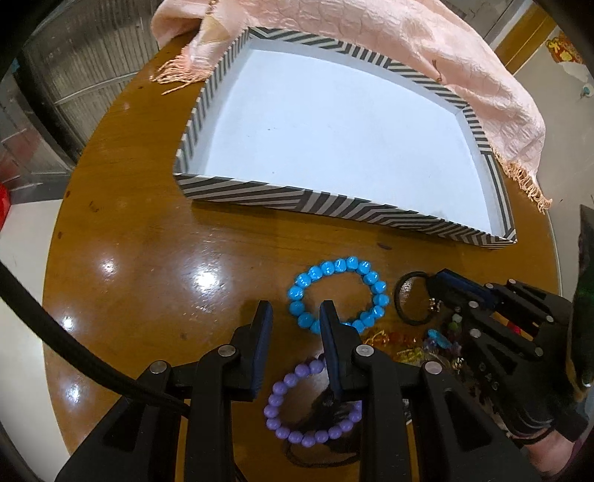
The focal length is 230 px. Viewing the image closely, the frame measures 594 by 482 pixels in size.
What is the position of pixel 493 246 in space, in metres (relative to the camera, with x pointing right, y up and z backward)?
(0.220, 0.003, -0.187)

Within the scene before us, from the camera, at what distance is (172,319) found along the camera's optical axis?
128 millimetres

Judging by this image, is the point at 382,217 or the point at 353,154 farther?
the point at 353,154

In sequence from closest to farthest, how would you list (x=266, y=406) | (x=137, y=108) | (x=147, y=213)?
1. (x=266, y=406)
2. (x=147, y=213)
3. (x=137, y=108)

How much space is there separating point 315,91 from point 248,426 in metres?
0.298

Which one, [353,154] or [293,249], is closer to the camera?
[293,249]

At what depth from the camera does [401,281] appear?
16.4 centimetres

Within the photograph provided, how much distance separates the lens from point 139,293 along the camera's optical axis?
0.127 metres

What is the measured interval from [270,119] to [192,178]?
3.92 inches

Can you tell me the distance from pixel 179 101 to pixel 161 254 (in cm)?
15.8

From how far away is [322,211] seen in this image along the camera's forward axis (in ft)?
0.494

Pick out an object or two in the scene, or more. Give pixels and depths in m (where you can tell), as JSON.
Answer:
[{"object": "striped tray", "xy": [297, 198], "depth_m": 0.134}, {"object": "blue bracelet", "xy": [371, 278]}, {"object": "round wooden counter", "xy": [141, 230], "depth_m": 0.137}, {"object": "pink scarf", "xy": [464, 74]}, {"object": "purple bracelet", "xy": [277, 400]}]

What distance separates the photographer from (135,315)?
122 millimetres

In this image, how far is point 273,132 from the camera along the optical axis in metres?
0.171

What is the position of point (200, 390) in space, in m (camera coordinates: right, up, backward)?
(-0.030, -0.044, -0.056)

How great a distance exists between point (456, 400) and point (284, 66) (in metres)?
0.303

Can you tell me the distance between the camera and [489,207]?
0.685 ft

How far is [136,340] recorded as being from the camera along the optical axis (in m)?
0.118
